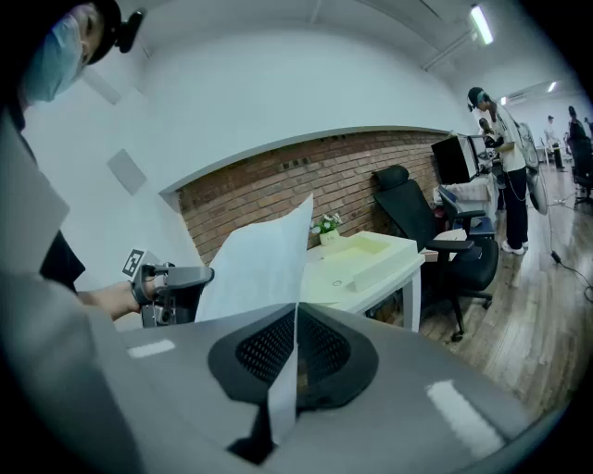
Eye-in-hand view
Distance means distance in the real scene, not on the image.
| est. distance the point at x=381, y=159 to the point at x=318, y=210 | 73.8 centimeters. |
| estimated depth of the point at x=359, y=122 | 77.0 centimeters. |
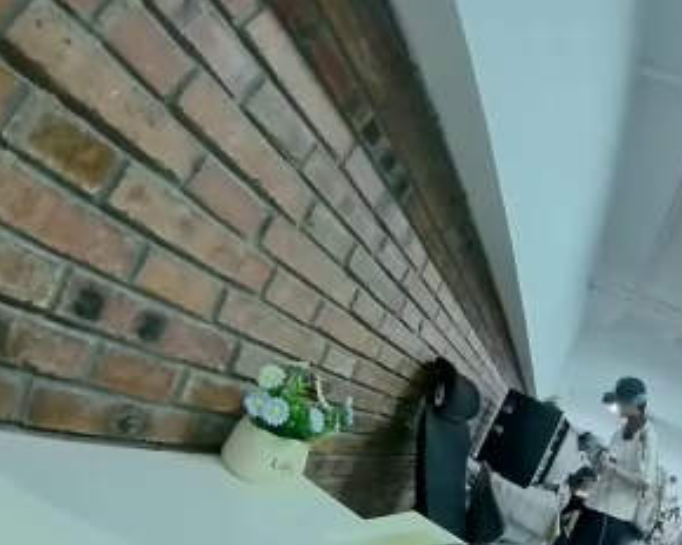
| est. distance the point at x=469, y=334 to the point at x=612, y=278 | 313.2 centimeters. |
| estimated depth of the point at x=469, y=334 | 121.2 centimeters. |
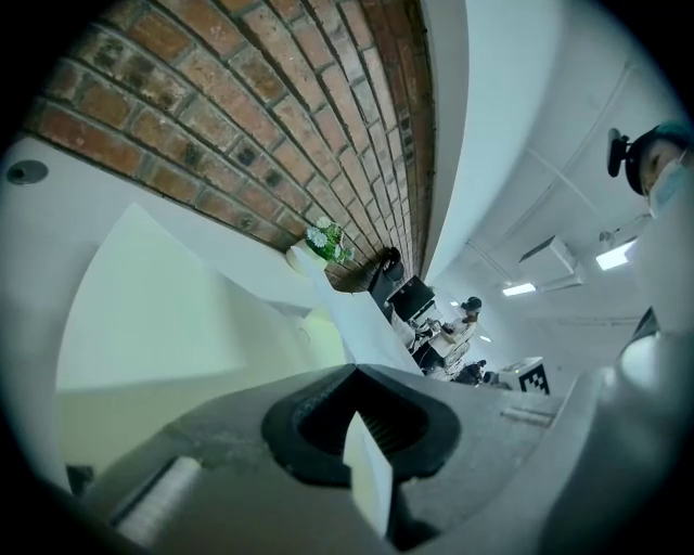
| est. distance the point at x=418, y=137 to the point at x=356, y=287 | 91.9 centimeters. |
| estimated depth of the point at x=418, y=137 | 44.4 centimeters. |
